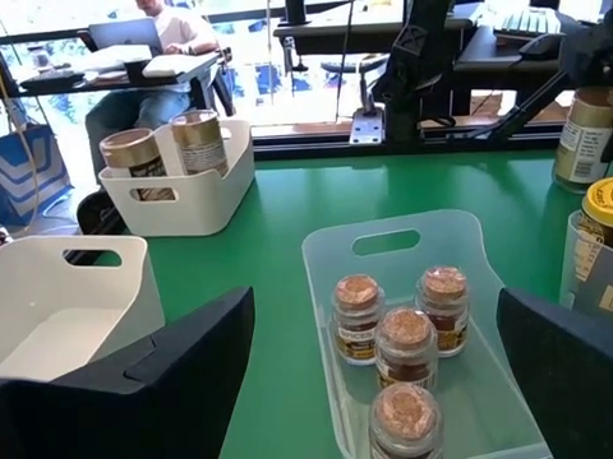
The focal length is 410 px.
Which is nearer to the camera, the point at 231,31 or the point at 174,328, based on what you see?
the point at 174,328

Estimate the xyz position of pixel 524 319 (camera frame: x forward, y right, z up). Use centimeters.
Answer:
(8.9, 4.8, -2.0)

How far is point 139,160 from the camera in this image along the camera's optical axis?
1.504ft

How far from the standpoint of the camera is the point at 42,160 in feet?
8.706

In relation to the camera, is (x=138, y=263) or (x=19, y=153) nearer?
(x=138, y=263)

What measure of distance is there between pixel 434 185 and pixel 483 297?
263 mm

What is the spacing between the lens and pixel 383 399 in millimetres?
234

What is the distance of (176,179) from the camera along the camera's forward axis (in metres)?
0.448

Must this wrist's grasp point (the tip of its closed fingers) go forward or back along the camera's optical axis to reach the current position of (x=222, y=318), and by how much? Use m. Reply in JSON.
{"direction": "back", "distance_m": 0.024}

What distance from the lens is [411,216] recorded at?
1.043 feet

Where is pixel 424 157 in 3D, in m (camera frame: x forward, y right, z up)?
(0.619, 0.179, 0.109)

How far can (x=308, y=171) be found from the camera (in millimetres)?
623

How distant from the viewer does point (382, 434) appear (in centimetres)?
22.4

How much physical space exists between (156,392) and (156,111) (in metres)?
2.157

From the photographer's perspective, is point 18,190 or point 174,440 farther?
point 18,190

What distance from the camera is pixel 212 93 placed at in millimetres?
2239

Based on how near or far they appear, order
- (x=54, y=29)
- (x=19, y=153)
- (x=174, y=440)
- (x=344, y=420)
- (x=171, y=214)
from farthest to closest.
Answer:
(x=54, y=29) → (x=19, y=153) → (x=171, y=214) → (x=344, y=420) → (x=174, y=440)

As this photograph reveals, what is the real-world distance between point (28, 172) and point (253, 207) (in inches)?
102.85

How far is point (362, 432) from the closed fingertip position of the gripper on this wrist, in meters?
0.198

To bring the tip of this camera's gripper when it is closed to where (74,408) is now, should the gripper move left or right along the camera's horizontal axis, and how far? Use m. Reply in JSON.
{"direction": "left", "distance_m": 0.041}

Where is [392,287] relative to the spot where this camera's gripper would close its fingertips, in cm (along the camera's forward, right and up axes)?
(23.4, 5.7, -2.8)

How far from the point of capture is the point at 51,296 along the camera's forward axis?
39.0cm

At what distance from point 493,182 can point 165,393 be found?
54.8 cm

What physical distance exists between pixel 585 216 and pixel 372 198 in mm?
273

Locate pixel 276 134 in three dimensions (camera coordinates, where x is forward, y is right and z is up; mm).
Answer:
(726, -51, 166)

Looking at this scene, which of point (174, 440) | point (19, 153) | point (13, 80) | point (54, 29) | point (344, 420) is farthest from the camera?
point (54, 29)

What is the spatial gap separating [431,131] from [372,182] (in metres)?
0.164
